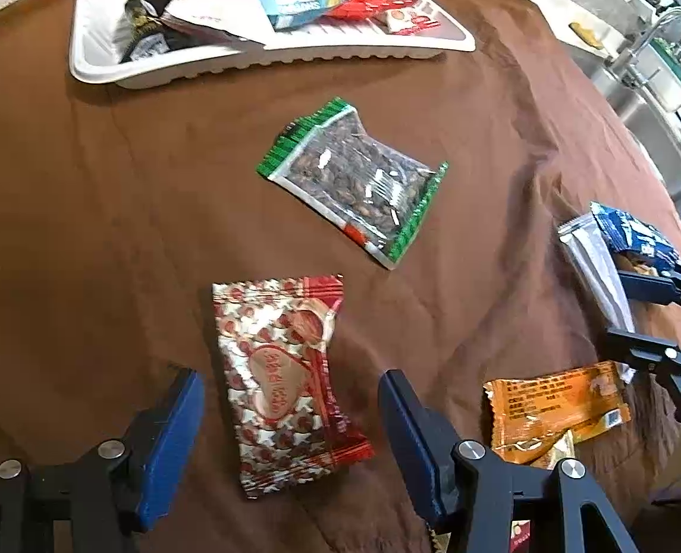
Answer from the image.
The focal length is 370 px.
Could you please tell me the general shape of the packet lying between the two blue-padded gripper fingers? Roughly rectangular, slightly puffed
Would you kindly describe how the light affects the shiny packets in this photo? The light leaves bright, glossy reflections on parts of the shiny packets.
Can you tell how far the spot at [284, 379] is from the camera? Around 12.3 centimetres.
Could you estimate how far the brown cloth at [5, 236] is from the camera? I'd say 11.0 centimetres.
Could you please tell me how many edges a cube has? Twelve edges
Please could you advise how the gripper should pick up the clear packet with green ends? Gently, without squeezing hard or tearing it
What is the distance between the camera and the green-edged seed bag at [355, 183]? Close to 16.4 centimetres.
